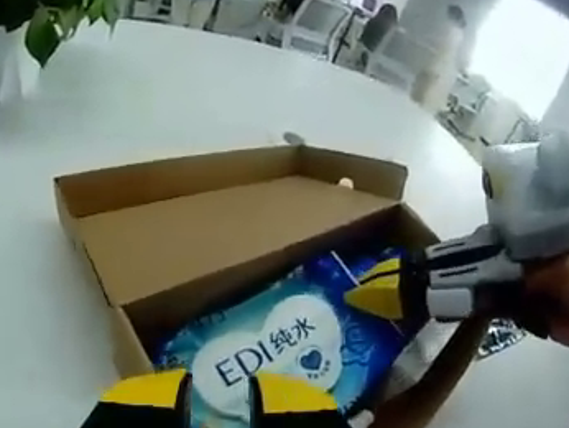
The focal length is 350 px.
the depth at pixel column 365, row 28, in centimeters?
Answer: Around 271.4 cm.
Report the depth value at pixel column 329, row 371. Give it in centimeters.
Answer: Close to 22.3 cm.
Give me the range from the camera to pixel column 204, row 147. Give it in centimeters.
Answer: It's roughly 44.9 cm from the lens.
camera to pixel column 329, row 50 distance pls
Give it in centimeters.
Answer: I'd estimate 253.6 cm.
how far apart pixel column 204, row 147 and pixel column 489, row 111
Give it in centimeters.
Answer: Around 447.7 cm, point to point.
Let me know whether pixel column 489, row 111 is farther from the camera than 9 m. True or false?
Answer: false
